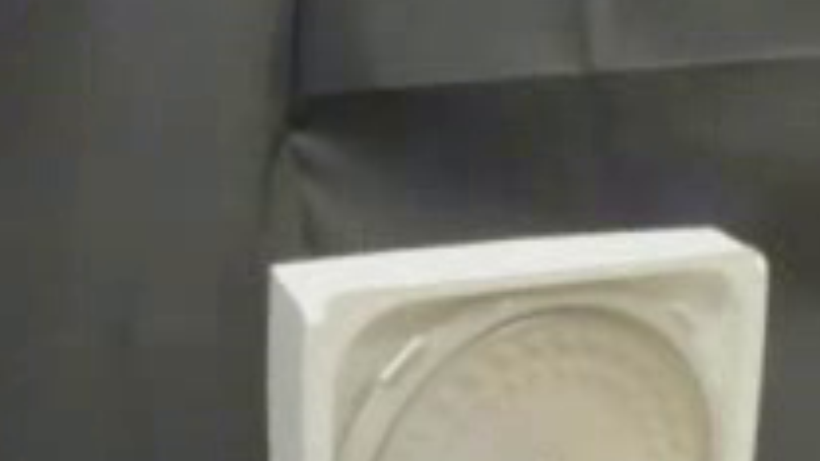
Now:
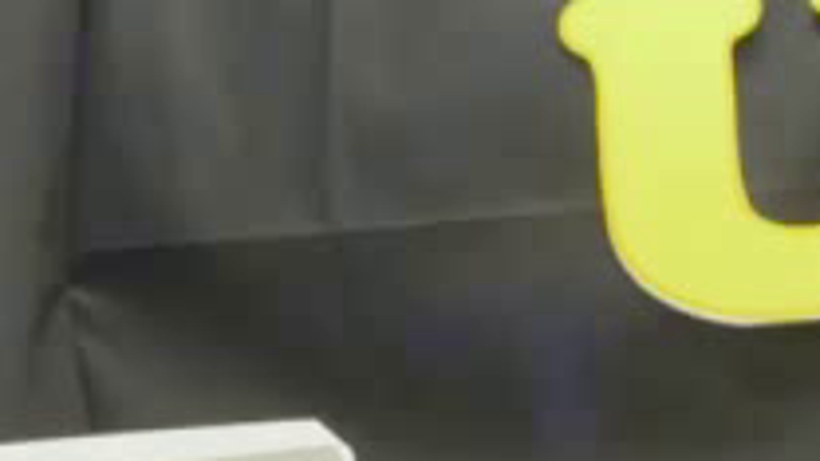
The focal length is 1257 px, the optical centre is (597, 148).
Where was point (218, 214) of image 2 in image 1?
[469, 54]
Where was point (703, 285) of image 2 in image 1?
out of view
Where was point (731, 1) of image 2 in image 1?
out of view
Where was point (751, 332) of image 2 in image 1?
out of view
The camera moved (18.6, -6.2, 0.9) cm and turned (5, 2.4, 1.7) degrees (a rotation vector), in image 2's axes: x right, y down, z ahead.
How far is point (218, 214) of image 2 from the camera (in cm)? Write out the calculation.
Match in image 1: (469, 54)
Lens distortion: too large to triangulate
Depth ≈ 116.2 cm
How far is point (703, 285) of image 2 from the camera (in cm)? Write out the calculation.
Match in image 1: out of view, so can't triangulate
Depth ≈ 101.1 cm
